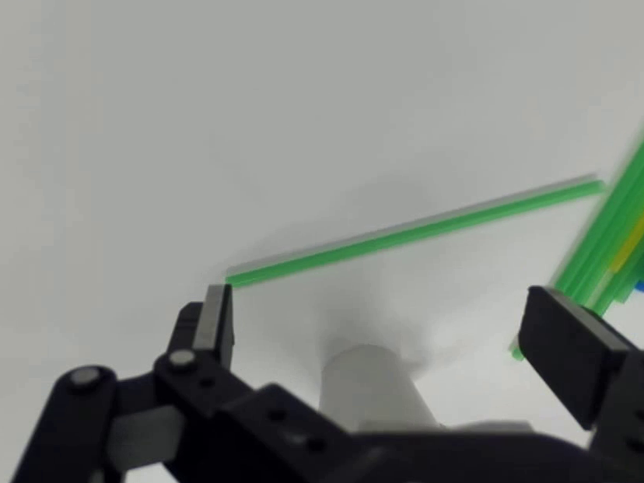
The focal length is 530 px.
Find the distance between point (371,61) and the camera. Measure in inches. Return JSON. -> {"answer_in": 12.8}
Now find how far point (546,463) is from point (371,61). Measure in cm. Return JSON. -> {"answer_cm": 28.0}
